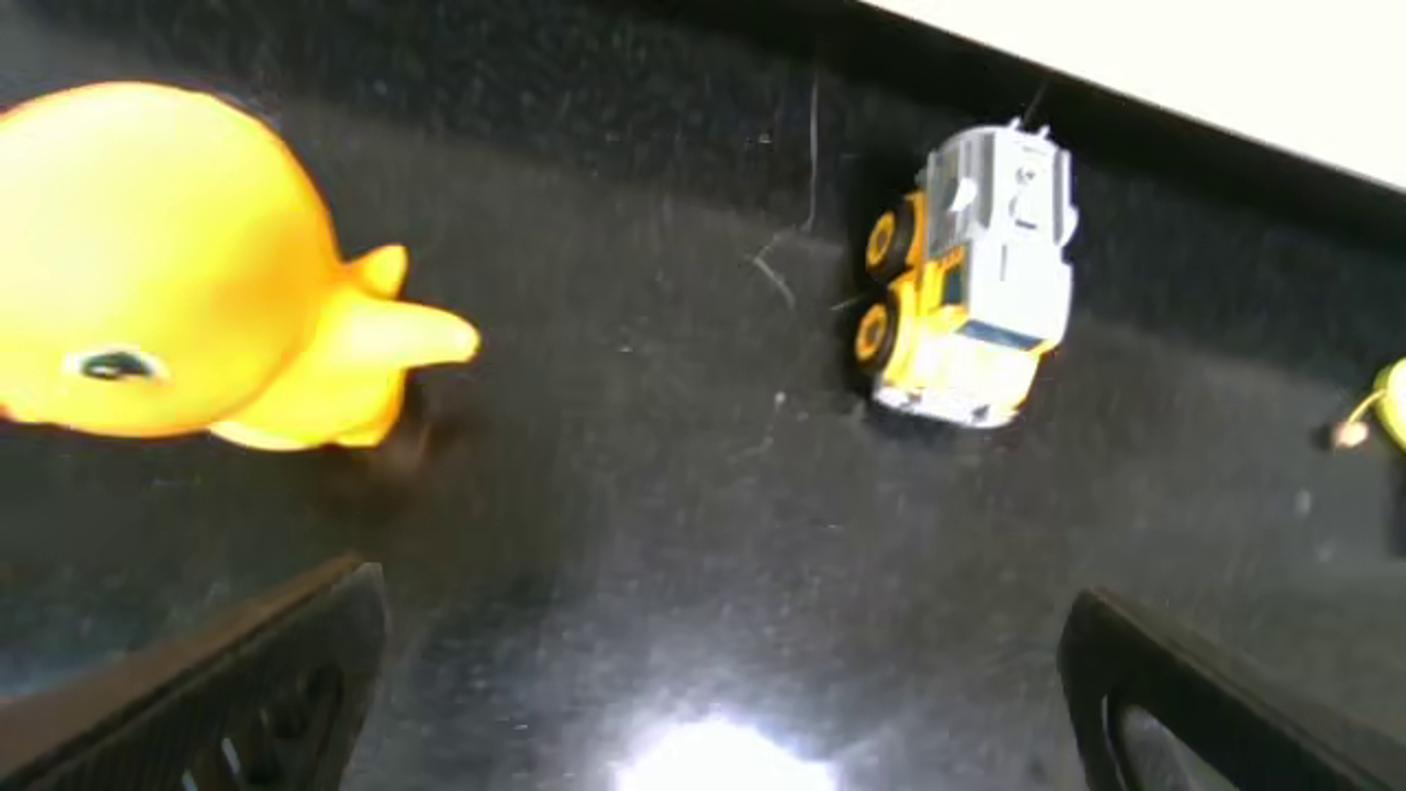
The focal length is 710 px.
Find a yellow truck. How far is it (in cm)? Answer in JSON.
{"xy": [963, 326], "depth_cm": 24.7}
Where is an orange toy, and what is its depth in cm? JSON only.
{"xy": [192, 319], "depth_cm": 12.8}
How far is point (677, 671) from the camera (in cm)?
24.5
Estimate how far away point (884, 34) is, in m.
0.35
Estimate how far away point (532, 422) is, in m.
0.26
